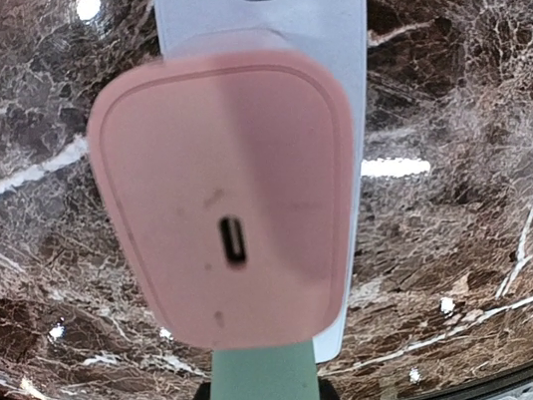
the pink charger camera distance (inches):
1.3
grip width for the pink charger (inches):
1.1
